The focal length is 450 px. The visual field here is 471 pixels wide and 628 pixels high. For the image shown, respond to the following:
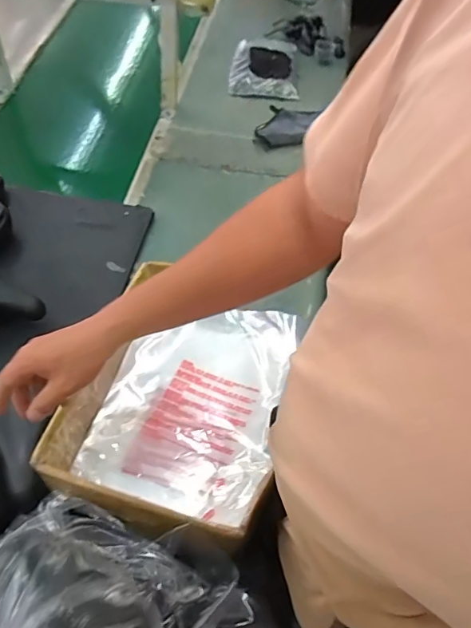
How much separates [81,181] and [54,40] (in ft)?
1.783

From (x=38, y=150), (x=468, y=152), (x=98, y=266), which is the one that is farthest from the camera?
(x=38, y=150)

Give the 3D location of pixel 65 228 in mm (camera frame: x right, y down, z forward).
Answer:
(-420, -201, 1108)

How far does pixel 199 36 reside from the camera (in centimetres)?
166.3

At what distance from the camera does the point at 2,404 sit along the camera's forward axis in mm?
475

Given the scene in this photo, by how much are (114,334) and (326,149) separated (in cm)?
26.2

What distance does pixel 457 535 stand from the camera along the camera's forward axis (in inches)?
9.05

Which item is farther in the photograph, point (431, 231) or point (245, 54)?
point (245, 54)

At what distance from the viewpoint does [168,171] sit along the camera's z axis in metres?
1.270

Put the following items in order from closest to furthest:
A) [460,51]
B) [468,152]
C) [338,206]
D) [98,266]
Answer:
[468,152] < [460,51] < [338,206] < [98,266]

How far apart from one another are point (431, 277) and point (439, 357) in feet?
0.132

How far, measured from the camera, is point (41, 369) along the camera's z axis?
0.461 m

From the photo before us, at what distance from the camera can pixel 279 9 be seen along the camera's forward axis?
1850mm

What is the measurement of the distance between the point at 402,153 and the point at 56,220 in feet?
3.224

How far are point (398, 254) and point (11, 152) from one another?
150.7 cm

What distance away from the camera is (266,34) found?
171.0cm

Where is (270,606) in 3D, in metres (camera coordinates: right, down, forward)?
(0.048, 0.401, 0.576)

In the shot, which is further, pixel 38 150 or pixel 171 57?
pixel 38 150

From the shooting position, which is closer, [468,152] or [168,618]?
[468,152]

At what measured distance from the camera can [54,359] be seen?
1.502ft

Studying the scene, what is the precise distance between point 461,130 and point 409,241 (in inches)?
2.08

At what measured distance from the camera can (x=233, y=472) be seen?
2.220 feet

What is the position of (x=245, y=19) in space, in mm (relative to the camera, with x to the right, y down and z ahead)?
(12, -1012, 1830)
